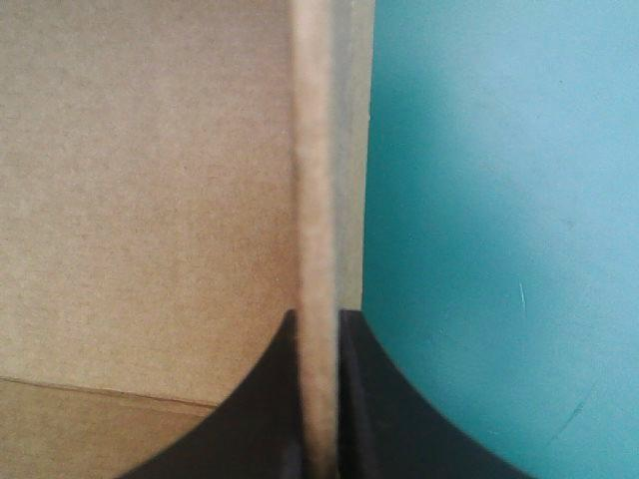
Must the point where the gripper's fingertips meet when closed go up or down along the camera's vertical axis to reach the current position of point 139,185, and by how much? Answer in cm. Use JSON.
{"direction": "up", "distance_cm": 4.3}

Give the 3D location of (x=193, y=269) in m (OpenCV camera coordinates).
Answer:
(-0.045, 0.019, 0.179)

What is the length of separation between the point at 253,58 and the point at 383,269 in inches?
4.92

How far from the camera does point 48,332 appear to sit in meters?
0.194

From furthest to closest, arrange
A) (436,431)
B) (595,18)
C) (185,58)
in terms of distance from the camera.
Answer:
(595,18) → (185,58) → (436,431)

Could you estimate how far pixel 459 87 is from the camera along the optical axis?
0.749ft

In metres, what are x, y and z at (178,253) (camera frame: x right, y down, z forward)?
(-0.051, 0.014, 0.179)

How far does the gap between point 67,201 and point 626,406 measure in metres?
0.242

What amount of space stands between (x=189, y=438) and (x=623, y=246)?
205mm

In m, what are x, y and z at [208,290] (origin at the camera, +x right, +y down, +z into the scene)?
(-0.040, 0.027, 0.179)

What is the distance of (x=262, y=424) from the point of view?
0.237 ft

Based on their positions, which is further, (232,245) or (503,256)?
(503,256)

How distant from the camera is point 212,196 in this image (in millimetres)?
174

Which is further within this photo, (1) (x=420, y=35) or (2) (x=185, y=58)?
(1) (x=420, y=35)

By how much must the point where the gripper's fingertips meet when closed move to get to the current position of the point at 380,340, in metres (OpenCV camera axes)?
(0.030, 0.030, 0.123)

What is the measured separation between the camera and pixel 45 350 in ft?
0.641

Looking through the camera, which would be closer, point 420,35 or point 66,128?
point 66,128

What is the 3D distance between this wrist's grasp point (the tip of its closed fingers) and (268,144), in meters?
0.074

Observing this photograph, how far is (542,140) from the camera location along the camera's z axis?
8.62 inches

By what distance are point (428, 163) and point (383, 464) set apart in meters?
0.187

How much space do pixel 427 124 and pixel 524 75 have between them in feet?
0.150

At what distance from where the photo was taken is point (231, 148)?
169 millimetres

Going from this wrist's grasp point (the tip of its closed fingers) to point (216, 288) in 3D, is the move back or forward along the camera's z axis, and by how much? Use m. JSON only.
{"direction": "forward", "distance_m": 0.057}

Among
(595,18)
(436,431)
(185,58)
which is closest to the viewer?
(436,431)

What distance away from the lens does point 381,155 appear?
24.1 cm

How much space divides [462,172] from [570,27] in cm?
7.5

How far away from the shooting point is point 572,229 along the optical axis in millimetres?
217
